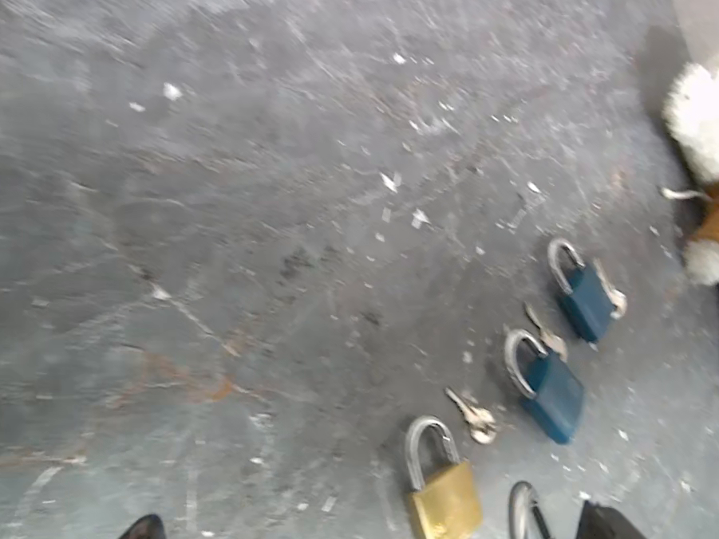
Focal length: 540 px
Measured end to end, the blue padlock at pixel [553, 392] is approximately 0.060 m.
The straight-line distance between the blue padlock at pixel [553, 392] and the brass padlock at pixel [447, 505] is 0.094 m.
Between the blue padlock at pixel [553, 392] and the brass padlock at pixel [447, 505], the greater distance from the camera belongs to the blue padlock.
